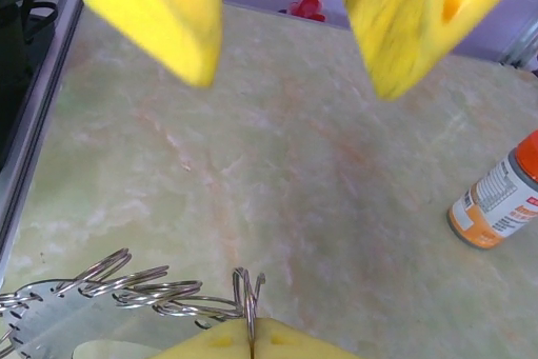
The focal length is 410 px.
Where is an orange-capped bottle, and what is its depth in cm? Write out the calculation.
Position in the image: (537, 174)
Endpoints: (495, 167), (537, 214)
Apparent size = √((537 − 495)² + (214 − 167)²) = 63 px
Actual size ≈ 4.9 cm
Depth = focal length × actual size ÷ apparent size = 410 × 4.9 ÷ 63 = 31.9 cm
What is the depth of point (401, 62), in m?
0.076
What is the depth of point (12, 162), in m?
0.307
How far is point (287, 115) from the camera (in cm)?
43.1
